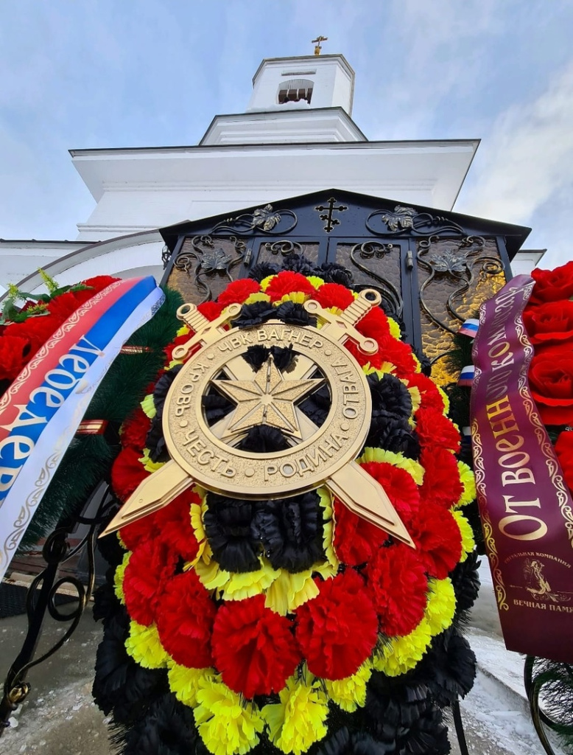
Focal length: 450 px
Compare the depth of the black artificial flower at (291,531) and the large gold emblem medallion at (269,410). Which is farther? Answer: The large gold emblem medallion
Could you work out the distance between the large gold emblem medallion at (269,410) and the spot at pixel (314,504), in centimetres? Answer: 19.4 centimetres
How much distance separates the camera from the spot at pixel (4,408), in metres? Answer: 0.751 metres
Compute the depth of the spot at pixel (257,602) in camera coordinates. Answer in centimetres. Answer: 59.4 centimetres
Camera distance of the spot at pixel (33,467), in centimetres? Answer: 69.1 centimetres
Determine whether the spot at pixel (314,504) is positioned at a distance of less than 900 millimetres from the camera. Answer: Yes
